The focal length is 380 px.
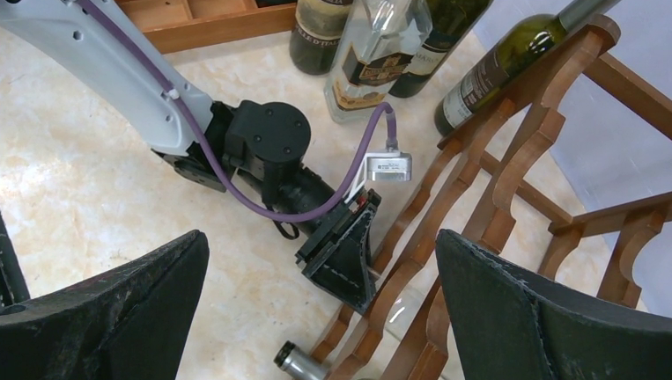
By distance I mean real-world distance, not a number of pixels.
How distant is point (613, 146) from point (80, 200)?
0.69 meters

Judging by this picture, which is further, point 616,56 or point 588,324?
point 616,56

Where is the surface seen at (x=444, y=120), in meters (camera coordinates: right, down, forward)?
(0.152, -0.097, 0.535)

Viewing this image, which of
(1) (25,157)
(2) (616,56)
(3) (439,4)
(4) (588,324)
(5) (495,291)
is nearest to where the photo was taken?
(4) (588,324)

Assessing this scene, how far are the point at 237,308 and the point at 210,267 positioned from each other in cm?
5.6

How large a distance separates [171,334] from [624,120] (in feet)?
1.98

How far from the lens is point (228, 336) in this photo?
0.43 meters

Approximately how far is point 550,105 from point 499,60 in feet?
0.44

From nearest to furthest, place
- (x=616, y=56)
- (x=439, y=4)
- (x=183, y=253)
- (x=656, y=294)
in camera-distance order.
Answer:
(x=183, y=253) → (x=439, y=4) → (x=616, y=56) → (x=656, y=294)

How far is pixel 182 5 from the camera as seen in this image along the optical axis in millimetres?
523

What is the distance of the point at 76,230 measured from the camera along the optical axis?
0.42 m

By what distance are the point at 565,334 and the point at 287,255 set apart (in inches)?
16.18

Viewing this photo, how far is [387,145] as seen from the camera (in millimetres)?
395

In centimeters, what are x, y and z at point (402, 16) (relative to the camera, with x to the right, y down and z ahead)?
(6.0, -15.9, 34.6)

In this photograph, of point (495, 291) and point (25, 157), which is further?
point (25, 157)

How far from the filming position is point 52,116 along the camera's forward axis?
0.45 metres

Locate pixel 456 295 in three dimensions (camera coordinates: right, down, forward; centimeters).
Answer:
(4.0, 3.5, 12.8)

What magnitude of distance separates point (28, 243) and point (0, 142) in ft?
0.41

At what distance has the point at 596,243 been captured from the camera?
1.884ft

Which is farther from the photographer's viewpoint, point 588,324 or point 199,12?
point 199,12

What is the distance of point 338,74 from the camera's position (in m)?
0.46

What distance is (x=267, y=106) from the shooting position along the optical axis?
33.3cm

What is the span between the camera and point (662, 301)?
0.56 meters
